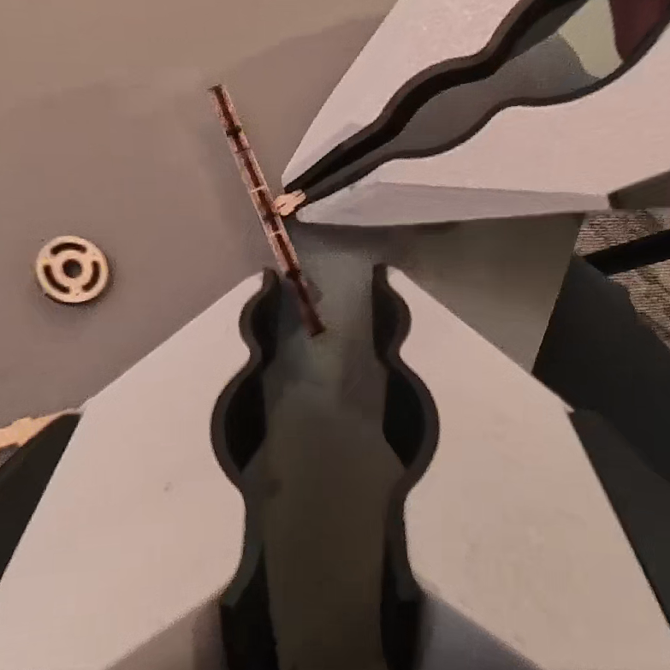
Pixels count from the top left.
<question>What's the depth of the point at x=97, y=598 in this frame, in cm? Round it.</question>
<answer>Roughly 7cm.</answer>
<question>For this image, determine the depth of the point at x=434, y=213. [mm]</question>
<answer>Roughly 142mm.</answer>
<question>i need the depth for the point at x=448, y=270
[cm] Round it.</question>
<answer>Roughly 18cm.</answer>
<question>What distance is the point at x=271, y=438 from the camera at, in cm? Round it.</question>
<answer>Roughly 15cm.</answer>
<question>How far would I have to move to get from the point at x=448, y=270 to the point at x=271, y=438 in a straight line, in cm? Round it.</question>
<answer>Roughly 7cm.</answer>
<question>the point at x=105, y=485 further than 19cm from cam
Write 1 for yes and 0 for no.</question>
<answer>0</answer>
